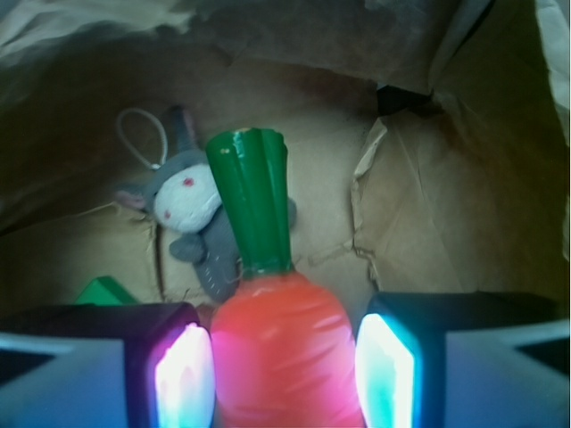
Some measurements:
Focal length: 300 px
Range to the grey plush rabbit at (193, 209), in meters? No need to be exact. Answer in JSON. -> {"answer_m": 0.12}
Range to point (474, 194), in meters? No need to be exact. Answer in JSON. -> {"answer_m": 0.15}
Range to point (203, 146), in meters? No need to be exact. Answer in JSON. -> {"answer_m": 0.16}
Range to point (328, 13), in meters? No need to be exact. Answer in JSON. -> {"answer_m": 0.09}
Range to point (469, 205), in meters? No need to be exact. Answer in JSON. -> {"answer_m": 0.16}
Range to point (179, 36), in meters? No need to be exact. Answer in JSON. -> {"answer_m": 0.10}
